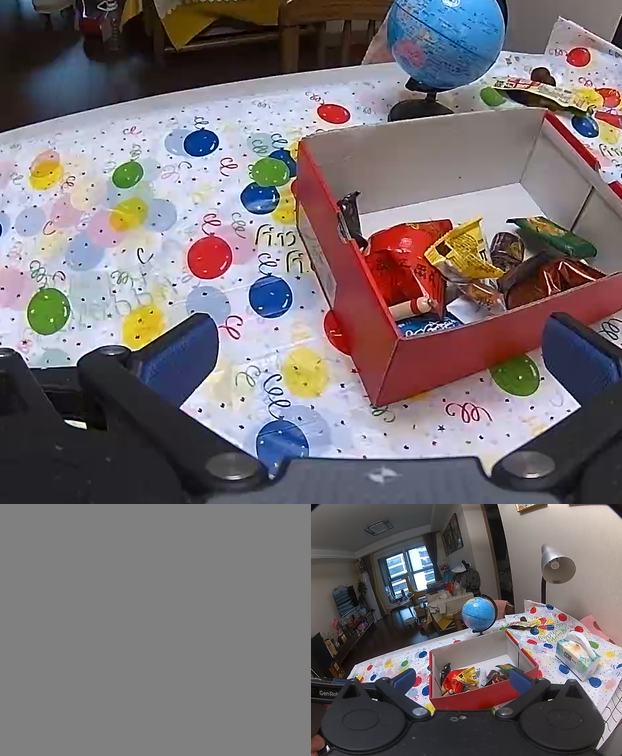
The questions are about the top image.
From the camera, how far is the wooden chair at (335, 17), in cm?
Somewhere near 95 centimeters.

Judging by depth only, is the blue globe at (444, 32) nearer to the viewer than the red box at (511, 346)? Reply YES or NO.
NO

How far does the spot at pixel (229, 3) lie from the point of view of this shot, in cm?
Depth: 193 centimeters.

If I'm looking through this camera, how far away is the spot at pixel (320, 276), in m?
Looks like 0.46 meters.

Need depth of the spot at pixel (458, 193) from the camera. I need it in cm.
Depth: 55 centimeters.

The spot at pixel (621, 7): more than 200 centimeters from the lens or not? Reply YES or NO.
NO

